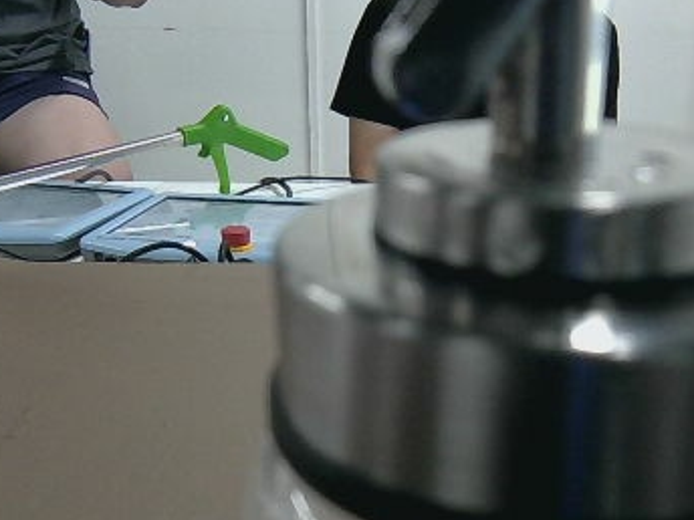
Input: Which lies at a shorter distance from the camera: the spot at (107, 170) or the spot at (279, 422)?
Output: spot at (279, 422)
Input: Which lies at a shorter distance from the camera: the spot at (47, 73) or the spot at (321, 59)?
Output: spot at (47, 73)
Input: Which lies at a shorter distance from the camera: the spot at (436, 408) or the spot at (164, 291)?
Output: spot at (436, 408)
Input: Depth of the spot at (118, 200) from the viewer, in m?
Output: 1.131
Input: The spot at (436, 408) and the spot at (279, 422): distance, in m?
Output: 0.087
Input: Estimate the real-world distance between the spot at (164, 291) and the spot at (47, 73). [m]
Output: 1.152
